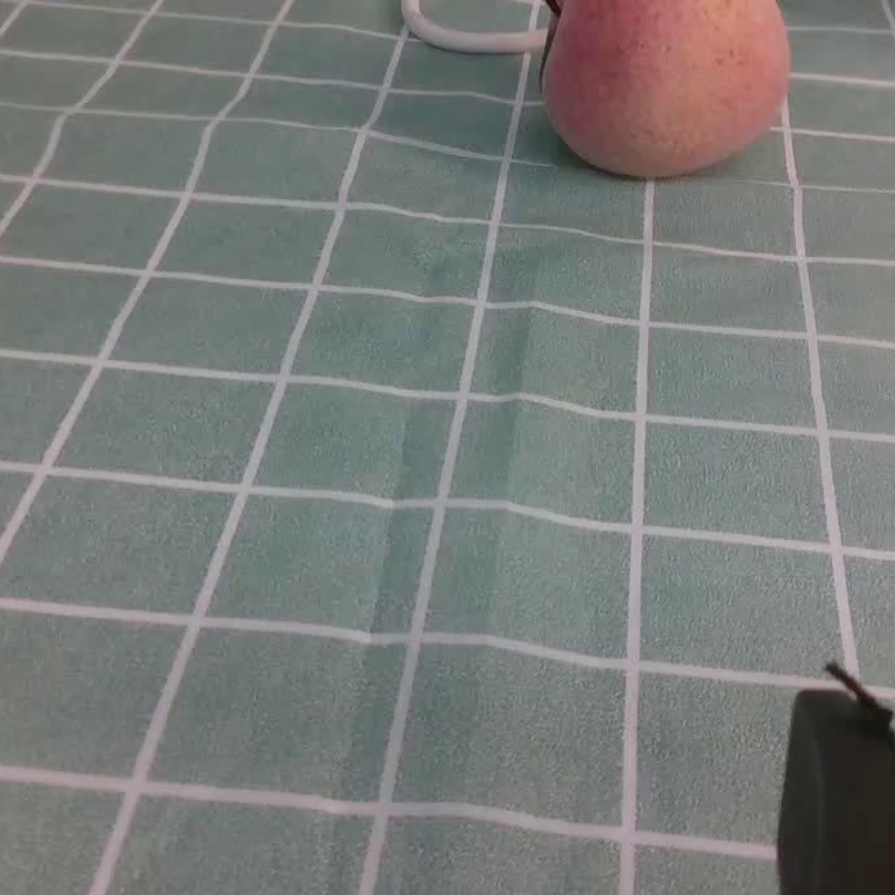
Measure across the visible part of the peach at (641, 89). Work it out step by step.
Real span ~ 7.3 cm
Endpoints: (543, 89), (787, 89)
Span in pixels = 787 - 543 = 244 px
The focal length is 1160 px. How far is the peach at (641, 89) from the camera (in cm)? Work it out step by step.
Distance from the camera = focal length * real span / span in pixels = 1160 * 7.3 / 244 = 34.7 cm
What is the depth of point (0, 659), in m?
0.220
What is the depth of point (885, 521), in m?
0.275
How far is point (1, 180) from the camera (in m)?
0.324
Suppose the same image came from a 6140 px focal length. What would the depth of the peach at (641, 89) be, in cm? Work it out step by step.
Distance from the camera = focal length * real span / span in pixels = 6140 * 7.3 / 244 = 183.7 cm
